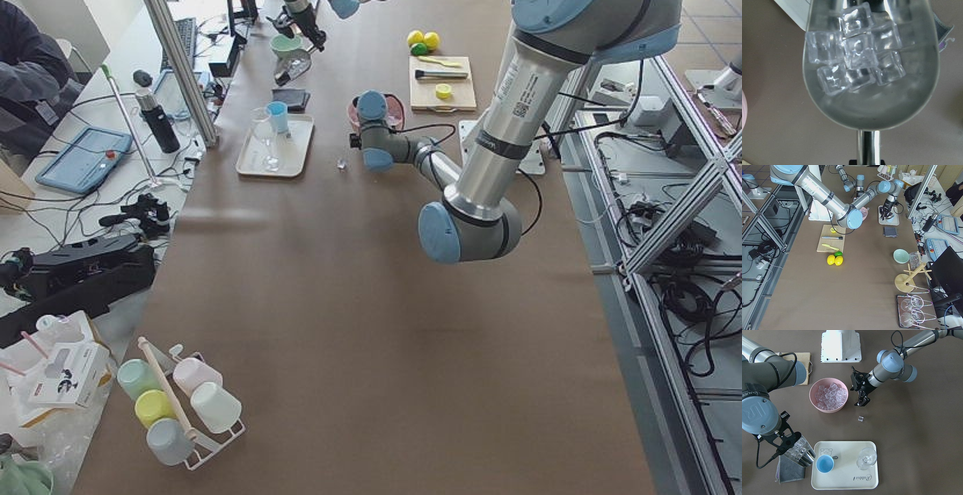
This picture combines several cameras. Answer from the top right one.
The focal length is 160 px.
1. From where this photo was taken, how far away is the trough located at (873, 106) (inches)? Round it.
6 inches
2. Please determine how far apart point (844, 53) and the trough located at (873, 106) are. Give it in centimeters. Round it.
6 centimeters
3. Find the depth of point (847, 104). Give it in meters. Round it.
0.15 meters
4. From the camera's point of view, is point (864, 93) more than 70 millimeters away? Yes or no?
yes
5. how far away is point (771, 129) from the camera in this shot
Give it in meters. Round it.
0.36 meters
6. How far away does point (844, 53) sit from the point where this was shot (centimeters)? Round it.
16 centimeters
